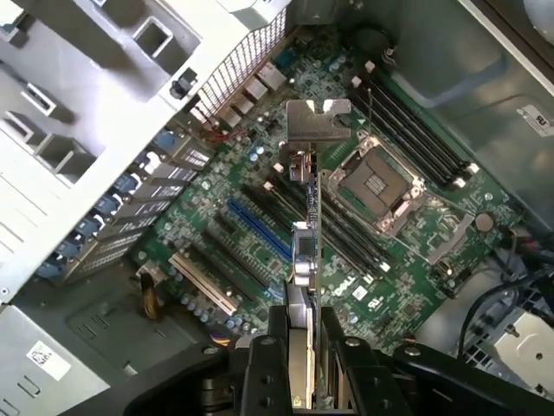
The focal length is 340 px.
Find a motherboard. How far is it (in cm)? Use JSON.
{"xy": [416, 214], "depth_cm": 35.6}
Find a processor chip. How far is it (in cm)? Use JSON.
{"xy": [372, 181], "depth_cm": 35.4}
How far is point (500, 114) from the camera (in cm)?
27.3
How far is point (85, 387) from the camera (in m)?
0.214
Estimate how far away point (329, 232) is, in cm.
35.4
